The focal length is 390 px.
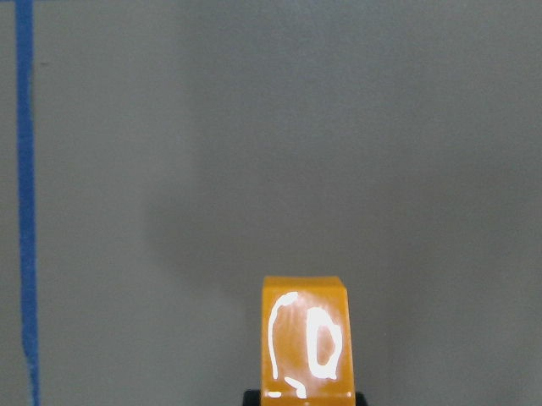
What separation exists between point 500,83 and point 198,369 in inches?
8.43

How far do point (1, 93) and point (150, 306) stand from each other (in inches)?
5.55

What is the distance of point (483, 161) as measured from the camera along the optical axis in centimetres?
19.5

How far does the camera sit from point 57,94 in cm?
20.9

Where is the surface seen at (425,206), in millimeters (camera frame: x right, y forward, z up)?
(78, 198, -3)

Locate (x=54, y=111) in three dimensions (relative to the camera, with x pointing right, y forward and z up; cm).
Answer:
(-11.6, 20.9, 4.9)

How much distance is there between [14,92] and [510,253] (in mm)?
272

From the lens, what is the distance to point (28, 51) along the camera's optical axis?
208 millimetres

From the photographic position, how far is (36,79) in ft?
0.686

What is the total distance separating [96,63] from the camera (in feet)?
0.677

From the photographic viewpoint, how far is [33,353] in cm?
21.9

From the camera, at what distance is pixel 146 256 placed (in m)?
0.210

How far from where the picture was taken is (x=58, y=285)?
21.5 cm

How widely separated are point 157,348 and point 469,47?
0.224 meters

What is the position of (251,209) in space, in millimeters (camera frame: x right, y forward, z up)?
(-11, 205, -4)

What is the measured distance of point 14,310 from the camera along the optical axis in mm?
218

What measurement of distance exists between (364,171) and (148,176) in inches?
4.44
